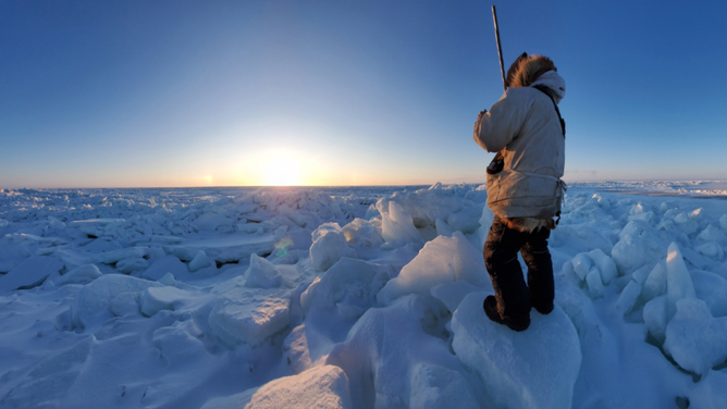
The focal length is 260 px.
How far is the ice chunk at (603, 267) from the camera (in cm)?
228.5
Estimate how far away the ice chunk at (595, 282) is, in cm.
213.7
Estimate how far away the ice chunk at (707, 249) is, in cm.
309.8
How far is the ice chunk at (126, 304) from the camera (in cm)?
218.2
